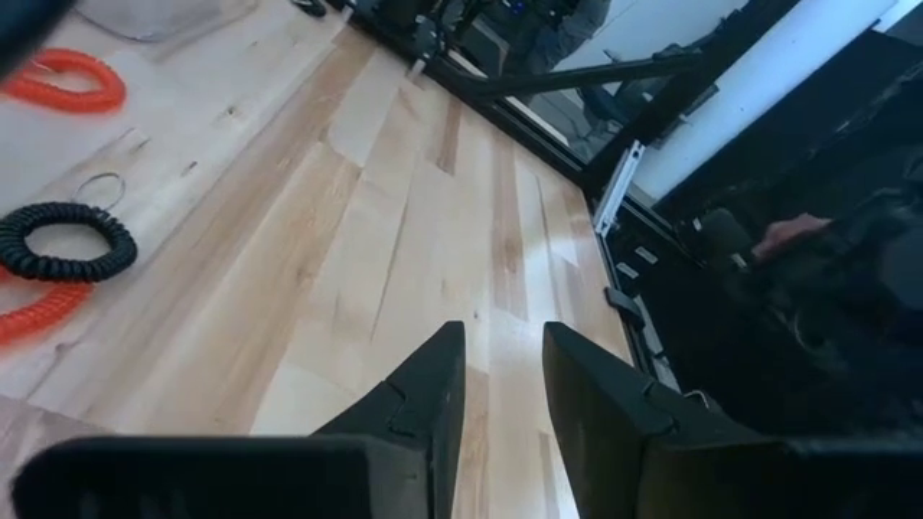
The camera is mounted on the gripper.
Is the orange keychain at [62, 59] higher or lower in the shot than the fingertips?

In the shot, the orange keychain at [62, 59] appears higher than the fingertips.

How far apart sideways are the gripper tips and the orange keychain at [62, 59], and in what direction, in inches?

Something like 9.4 inches left.

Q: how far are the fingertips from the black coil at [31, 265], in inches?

Looks like 7.4 inches.

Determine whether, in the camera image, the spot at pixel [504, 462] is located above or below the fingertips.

The spot at pixel [504, 462] appears below the fingertips in the camera image.

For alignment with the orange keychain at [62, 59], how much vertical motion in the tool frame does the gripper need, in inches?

The orange keychain at [62, 59] is 2.9 inches up.

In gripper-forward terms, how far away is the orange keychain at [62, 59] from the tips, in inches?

Estimated 7.4 inches.

